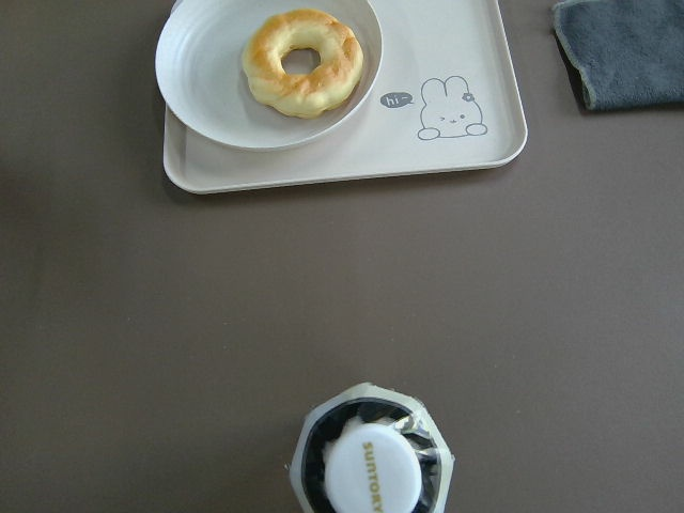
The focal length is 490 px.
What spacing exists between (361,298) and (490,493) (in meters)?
0.162

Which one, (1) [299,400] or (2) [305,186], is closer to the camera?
(1) [299,400]

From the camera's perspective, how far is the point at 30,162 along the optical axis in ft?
1.430

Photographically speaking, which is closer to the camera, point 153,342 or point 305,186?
point 153,342

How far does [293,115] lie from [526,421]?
302 mm

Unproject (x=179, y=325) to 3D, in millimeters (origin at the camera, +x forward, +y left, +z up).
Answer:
(384, 128, -55)

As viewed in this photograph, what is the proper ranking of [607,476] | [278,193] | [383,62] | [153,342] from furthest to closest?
[383,62] > [278,193] > [153,342] > [607,476]

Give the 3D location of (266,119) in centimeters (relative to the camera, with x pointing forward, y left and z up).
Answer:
(43.3, 6.7, 11.9)

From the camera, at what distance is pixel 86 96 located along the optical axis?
0.456m

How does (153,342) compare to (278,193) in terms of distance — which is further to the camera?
(278,193)

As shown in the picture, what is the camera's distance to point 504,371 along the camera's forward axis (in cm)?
36.3

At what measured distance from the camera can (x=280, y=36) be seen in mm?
429

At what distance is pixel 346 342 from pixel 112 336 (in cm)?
18.2

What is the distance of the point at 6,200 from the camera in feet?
1.393

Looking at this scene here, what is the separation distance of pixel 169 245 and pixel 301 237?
0.358 feet

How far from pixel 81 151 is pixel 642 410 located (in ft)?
1.628

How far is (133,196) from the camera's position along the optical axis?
16.58 inches

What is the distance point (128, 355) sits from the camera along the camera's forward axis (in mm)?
378

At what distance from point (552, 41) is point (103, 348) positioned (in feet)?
1.539

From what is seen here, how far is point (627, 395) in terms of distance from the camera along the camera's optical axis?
35.4 centimetres

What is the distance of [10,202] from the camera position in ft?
1.391

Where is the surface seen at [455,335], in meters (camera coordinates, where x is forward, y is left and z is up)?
(0.372, -0.085, -0.060)

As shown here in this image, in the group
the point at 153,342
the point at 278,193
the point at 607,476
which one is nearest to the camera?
the point at 607,476
